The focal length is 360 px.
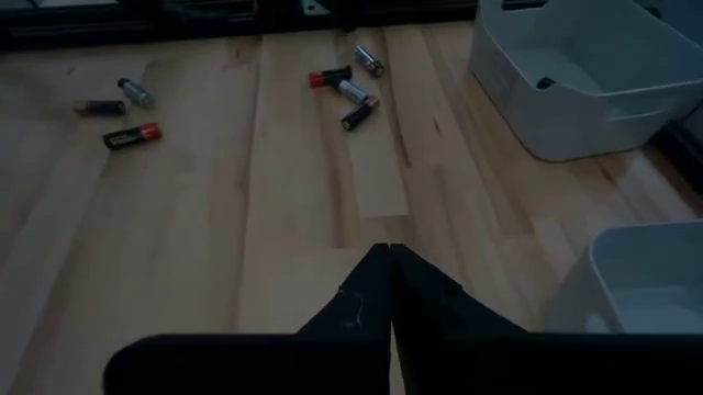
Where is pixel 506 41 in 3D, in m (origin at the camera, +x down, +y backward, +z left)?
(-0.187, -0.414, -0.179)

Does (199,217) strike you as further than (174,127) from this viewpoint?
No

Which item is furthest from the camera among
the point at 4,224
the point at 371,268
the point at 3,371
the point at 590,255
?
the point at 4,224

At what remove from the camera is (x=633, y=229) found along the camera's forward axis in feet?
0.636

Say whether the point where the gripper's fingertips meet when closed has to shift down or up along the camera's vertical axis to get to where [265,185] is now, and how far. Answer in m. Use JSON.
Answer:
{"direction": "up", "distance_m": 0.031}

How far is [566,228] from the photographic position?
0.282 meters

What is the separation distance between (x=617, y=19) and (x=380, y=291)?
43.0 centimetres

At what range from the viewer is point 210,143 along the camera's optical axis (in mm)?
347

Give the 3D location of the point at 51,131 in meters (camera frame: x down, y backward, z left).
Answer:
(-0.071, -0.361, 0.313)

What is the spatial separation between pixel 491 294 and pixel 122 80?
16.91 inches

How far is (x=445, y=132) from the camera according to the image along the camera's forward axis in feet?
1.152

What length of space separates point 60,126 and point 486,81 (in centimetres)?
45.0

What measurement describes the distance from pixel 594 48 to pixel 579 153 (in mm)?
151

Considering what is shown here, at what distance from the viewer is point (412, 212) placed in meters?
0.294

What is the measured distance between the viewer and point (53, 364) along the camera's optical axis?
0.744ft

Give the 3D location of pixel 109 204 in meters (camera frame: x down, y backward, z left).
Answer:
(0.004, -0.304, 0.212)

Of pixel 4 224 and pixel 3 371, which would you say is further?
pixel 4 224

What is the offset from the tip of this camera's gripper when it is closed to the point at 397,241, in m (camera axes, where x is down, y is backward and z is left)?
(0.014, -0.168, -0.023)

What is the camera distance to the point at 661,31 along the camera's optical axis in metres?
0.312

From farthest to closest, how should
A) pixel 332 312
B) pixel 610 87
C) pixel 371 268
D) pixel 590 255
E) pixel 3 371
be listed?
pixel 610 87 > pixel 3 371 > pixel 590 255 > pixel 371 268 > pixel 332 312

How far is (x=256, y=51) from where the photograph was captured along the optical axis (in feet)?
1.460

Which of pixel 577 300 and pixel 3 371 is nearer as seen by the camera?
pixel 577 300

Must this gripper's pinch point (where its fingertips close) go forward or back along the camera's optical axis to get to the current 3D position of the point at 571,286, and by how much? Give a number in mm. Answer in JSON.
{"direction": "forward", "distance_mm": 91}

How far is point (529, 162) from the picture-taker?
325 millimetres

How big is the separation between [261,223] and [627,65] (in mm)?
383

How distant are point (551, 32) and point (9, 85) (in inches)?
25.08

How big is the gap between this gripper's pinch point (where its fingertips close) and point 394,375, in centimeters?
14.4
